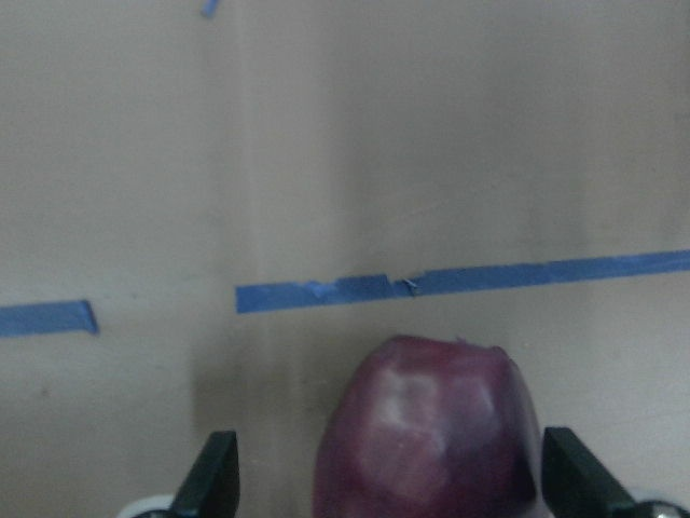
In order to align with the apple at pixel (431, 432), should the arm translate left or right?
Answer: The apple at pixel (431, 432) is positioned to the gripper's right.
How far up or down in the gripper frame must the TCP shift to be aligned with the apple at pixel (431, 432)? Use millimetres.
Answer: In the wrist view, the vertical jog that puts the tool tip in line with the apple at pixel (431, 432) is 5 mm up.
